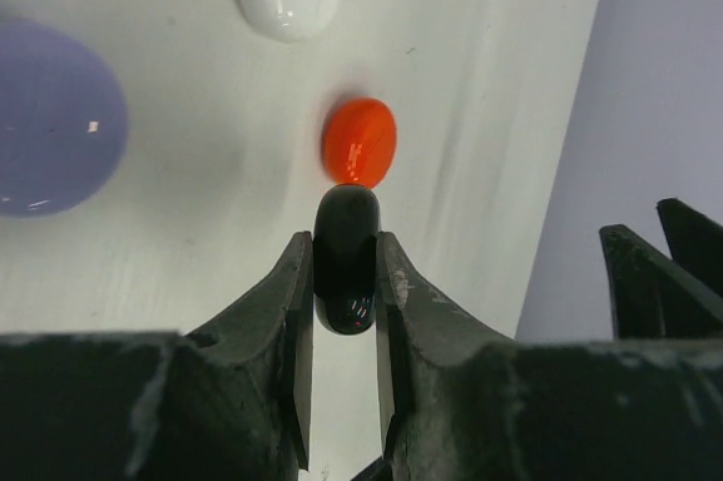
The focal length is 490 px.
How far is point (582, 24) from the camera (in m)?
0.652
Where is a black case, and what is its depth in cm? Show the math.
Location: (348, 214)
Edges: (346, 184), (346, 335)
Size in the image = 335 - 184 = 151 px
Physical size ~ 4.6 cm
Distance = focal length * physical size / size in the image = 490 * 4.6 / 151 = 14.9 cm
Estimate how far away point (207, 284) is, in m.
0.200
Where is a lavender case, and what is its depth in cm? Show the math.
Location: (26, 118)
Edges: (36, 23), (36, 214)
Size in the image = 214 - 23 = 191 px
Physical size ~ 4.8 cm
Distance = focal length * physical size / size in the image = 490 * 4.8 / 191 = 12.3 cm
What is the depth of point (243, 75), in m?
0.192
